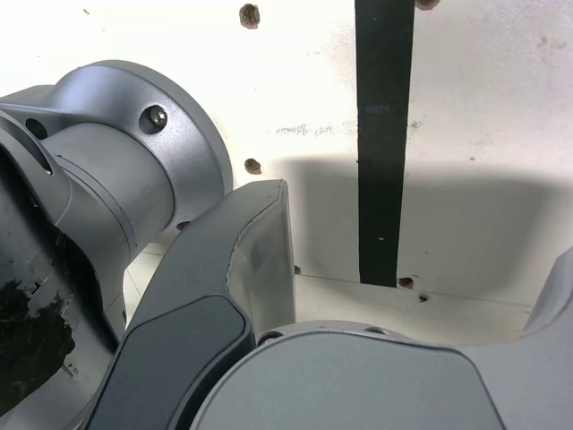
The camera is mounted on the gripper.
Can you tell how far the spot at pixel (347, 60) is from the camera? Maybe 13.4 cm.
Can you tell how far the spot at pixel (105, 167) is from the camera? Maybe 14.0 cm.
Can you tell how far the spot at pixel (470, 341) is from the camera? Maybe 20.4 cm.
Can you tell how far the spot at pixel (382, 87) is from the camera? Maybe 13.6 cm.
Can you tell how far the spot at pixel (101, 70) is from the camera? Maybe 15.5 cm.
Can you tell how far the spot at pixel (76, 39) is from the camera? Maybe 16.3 cm.
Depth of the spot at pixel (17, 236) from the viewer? Approximately 10.1 cm.
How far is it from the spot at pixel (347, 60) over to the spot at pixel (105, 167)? Around 10.5 cm, point to point.
